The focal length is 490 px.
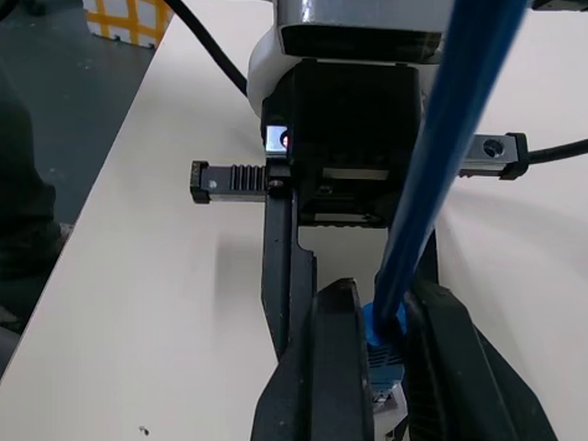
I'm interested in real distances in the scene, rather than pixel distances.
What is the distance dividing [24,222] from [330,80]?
0.857m

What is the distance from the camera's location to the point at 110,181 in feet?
0.714

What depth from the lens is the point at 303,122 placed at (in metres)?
0.128

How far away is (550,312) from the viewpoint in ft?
0.595

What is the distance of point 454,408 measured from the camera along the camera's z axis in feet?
0.198

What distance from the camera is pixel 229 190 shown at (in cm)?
15.3

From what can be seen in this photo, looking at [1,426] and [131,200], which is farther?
[131,200]

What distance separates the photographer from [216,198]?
0.159 m

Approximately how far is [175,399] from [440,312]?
0.105 metres

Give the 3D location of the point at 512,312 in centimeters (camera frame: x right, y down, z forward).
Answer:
(8.3, 3.5, 18.0)

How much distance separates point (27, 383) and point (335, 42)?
0.136 metres

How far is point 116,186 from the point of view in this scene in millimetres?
216

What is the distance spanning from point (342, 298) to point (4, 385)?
0.128m

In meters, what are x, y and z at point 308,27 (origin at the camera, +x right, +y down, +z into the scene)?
(0.003, -0.036, 0.093)

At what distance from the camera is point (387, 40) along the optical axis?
97 millimetres

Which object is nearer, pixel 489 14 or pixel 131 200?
pixel 489 14

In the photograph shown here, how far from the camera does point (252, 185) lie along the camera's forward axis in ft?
0.499

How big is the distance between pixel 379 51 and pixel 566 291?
0.460 ft

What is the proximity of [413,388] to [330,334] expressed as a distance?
0.017 metres

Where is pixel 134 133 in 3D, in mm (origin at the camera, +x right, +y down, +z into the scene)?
(-76, -41, 242)

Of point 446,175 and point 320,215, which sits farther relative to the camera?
point 320,215

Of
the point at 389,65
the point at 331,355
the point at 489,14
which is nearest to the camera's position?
the point at 489,14

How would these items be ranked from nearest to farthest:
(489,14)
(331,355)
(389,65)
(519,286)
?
(489,14) < (331,355) < (389,65) < (519,286)
